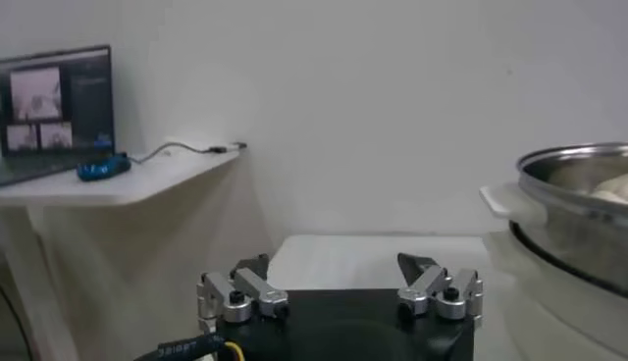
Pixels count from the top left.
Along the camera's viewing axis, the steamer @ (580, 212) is 260 millimeters out.
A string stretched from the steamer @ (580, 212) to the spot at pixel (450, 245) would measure 401 millimeters.
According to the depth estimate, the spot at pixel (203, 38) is 711 millimeters from the camera.
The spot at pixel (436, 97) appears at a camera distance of 627 millimeters.
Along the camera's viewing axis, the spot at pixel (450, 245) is 645 millimeters out.
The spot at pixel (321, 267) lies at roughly 611 millimeters from the camera.
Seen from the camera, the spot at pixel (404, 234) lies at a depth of 711 millimeters.
